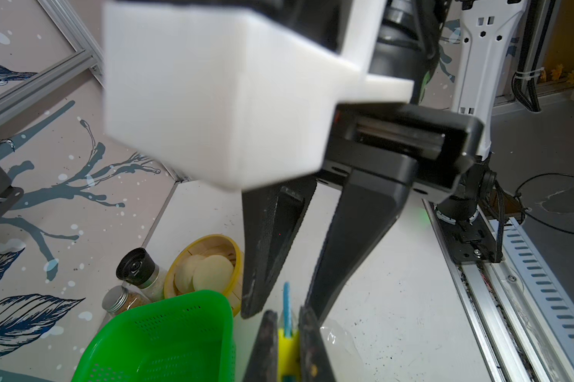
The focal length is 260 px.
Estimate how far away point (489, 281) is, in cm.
40.8
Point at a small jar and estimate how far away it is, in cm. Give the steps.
Pixel: (139, 270)
Edges: (123, 258), (163, 285)
Span in pixels = √((163 − 123)² + (285 − 258)²) = 48 px
True span ≈ 9.4 cm
Depth = focal length × true span / span in pixels = 260 × 9.4 / 48 = 50.9 cm
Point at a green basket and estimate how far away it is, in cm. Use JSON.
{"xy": [159, 358], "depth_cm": 48.1}
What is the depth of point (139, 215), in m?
0.787
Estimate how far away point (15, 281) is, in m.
0.500
